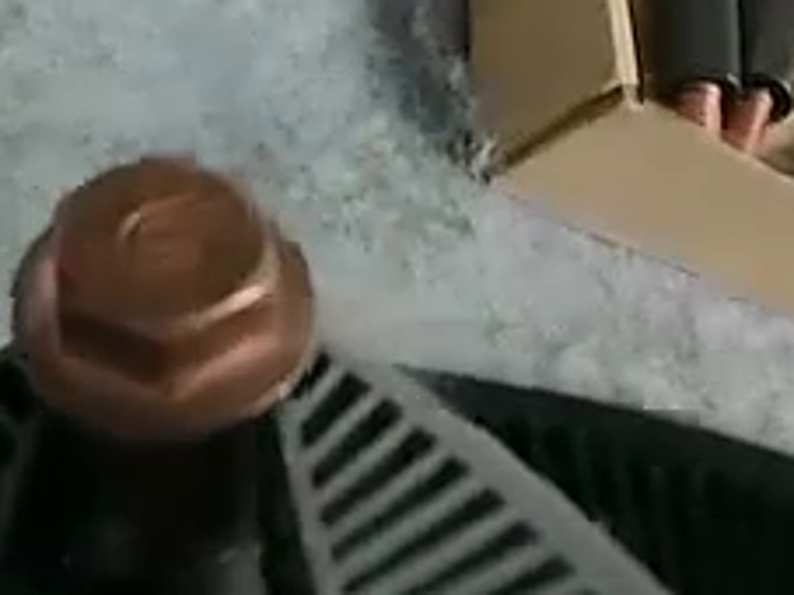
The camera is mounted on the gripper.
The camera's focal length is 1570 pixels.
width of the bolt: 0.02 m
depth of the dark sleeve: 0.12 m
